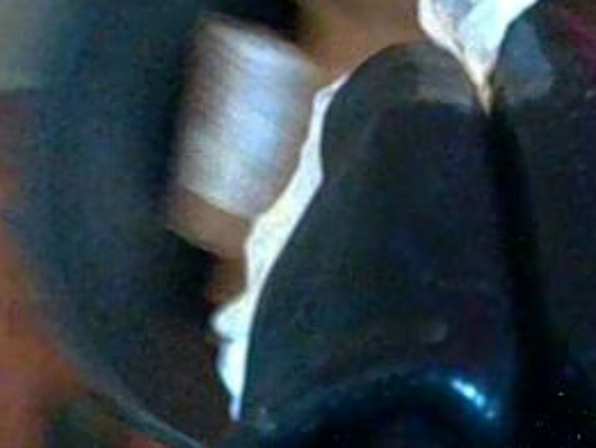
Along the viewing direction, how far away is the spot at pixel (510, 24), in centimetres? 8.6 centimetres
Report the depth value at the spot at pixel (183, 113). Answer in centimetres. 53.1 centimetres
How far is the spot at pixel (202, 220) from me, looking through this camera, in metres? 0.531 metres
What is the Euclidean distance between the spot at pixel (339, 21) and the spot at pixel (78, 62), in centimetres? 13.9 centimetres
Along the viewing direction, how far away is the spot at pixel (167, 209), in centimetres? 53.4 centimetres
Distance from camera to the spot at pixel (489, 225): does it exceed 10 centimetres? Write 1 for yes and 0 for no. 0
